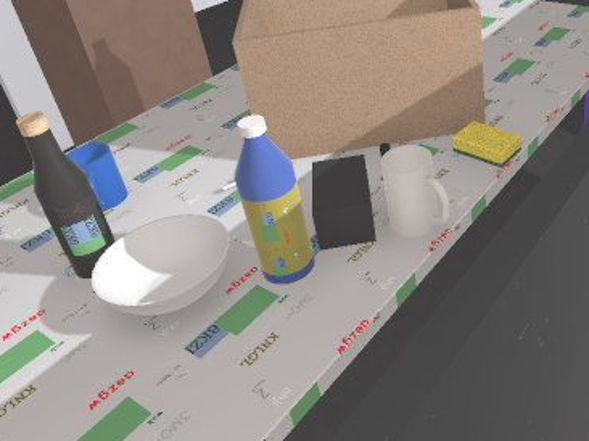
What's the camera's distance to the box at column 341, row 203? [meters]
0.842
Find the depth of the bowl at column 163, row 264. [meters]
0.915
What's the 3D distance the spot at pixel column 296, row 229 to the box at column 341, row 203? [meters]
0.078
